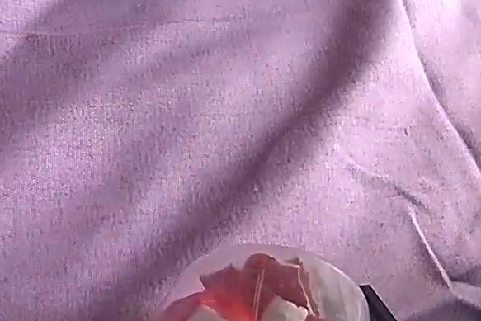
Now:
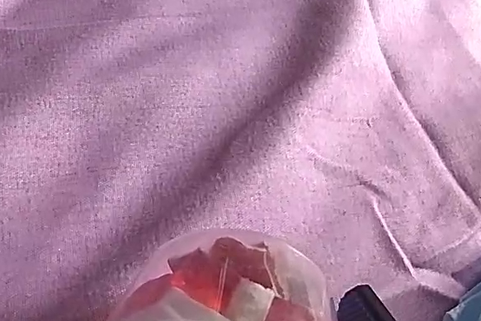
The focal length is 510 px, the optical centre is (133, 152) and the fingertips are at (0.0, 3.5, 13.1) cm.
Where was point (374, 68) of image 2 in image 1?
[411, 75]
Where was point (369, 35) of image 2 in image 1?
[405, 41]
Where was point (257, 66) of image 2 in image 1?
[293, 72]
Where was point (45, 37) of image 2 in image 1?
[77, 42]
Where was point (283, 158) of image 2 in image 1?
[321, 169]
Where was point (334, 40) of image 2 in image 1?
[371, 46]
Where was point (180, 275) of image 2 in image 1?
[211, 293]
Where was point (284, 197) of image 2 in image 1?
[321, 209]
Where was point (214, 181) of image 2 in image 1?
[251, 193]
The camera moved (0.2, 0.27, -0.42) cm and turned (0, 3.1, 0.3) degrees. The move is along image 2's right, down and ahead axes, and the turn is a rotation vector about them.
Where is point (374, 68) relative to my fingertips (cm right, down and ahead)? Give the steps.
In image 1: (411, 75)
Lens distortion: too large to triangulate
Depth by eye ~ 17.7 cm
Right of the camera ~ 9.2 cm
Down from the camera ~ -3.2 cm
Offset = (right, down, depth) - fingertips = (9.2, -3.2, 17.7) - (0.0, 3.5, 13.1) = (9.2, -6.7, 4.6) cm
Between the fingers? no
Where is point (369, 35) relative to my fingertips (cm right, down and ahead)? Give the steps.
In image 1: (405, 41)
Lens distortion: too large to triangulate
Depth by eye ~ 18.6 cm
Right of the camera ~ 9.5 cm
Down from the camera ~ -4.7 cm
Offset = (right, down, depth) - fingertips = (9.5, -4.7, 18.6) - (0.0, 3.5, 13.1) = (9.5, -8.2, 5.5) cm
Between the fingers? no
